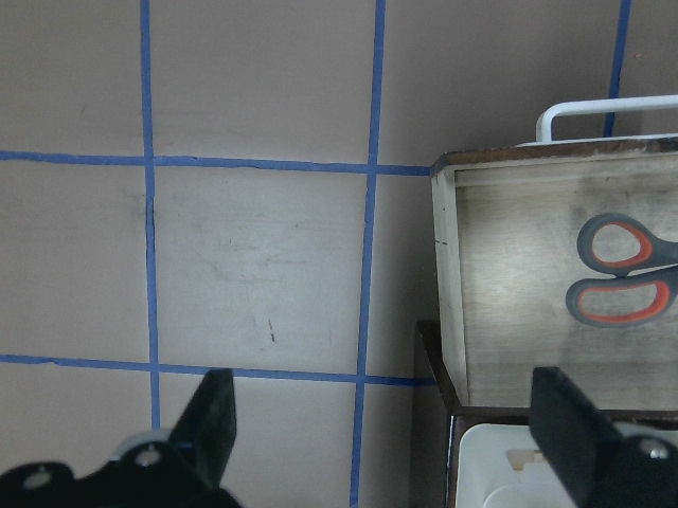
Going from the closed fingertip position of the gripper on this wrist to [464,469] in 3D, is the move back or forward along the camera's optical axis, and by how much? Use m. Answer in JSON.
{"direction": "forward", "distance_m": 0.174}

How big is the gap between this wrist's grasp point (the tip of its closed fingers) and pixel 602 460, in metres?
0.070

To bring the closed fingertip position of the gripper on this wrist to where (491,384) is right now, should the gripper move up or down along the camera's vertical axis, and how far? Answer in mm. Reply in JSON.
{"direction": "down", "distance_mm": 75}

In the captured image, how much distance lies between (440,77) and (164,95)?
0.288m

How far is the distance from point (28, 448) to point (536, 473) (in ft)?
1.954

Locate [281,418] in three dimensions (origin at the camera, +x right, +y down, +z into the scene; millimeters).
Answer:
(-77, 194, 578)

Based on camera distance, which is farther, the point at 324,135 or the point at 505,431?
the point at 324,135

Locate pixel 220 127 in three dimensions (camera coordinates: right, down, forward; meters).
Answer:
(-0.134, -0.133, 0.525)

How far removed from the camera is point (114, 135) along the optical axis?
531 millimetres

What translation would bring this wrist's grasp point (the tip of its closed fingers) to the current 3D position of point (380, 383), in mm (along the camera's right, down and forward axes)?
(27, 111, 407)

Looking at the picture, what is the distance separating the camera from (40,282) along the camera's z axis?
562mm

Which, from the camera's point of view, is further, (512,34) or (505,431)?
(512,34)

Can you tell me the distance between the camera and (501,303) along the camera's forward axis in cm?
42.2

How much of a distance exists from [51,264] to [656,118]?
26.39 inches

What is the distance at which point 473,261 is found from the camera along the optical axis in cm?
42.2

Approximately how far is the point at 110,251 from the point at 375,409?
1.143ft

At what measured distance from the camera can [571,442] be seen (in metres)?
0.116

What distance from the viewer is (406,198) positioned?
0.530 metres

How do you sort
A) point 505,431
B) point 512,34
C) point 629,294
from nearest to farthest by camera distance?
point 505,431, point 629,294, point 512,34

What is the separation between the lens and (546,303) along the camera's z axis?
420mm

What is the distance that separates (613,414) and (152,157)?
0.489 m

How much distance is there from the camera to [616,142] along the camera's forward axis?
0.347 meters

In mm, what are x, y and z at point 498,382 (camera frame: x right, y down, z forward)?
(130, 112, 426)

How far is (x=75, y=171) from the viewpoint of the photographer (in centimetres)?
53.9

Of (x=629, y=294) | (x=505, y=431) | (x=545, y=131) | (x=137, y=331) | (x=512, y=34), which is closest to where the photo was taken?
(x=505, y=431)

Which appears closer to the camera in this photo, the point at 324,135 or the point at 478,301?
the point at 478,301

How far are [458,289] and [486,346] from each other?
0.076 m
